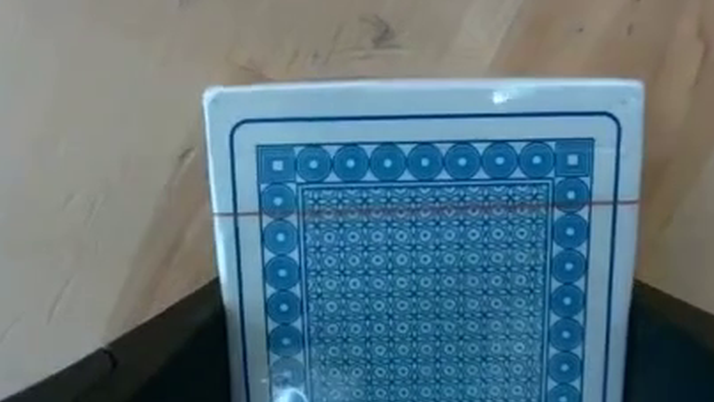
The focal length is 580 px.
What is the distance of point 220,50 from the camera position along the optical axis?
9.4cm

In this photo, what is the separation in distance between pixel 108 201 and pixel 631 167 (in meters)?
0.09

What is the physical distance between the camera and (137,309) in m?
0.10

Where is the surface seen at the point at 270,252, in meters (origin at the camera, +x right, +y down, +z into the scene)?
(-0.013, 0.008, 0.087)

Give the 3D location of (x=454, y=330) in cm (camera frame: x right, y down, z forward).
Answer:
(1.5, 2.0, 8.9)

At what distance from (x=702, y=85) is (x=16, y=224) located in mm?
120

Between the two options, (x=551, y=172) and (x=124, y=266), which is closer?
(x=551, y=172)

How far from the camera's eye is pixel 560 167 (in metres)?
0.08

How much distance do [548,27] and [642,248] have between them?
0.04m

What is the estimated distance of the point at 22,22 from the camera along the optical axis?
0.10 metres

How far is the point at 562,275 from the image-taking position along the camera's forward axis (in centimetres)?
8.6

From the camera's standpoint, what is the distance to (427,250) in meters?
0.09

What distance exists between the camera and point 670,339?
0.260 ft

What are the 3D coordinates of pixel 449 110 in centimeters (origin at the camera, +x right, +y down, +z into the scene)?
(1.3, -1.3, 8.2)

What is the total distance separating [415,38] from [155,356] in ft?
0.20

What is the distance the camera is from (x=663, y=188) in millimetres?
95

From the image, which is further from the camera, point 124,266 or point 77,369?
point 124,266

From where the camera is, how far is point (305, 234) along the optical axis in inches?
3.40

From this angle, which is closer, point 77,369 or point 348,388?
point 77,369

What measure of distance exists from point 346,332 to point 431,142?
32 millimetres

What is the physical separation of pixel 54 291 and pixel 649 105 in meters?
0.11
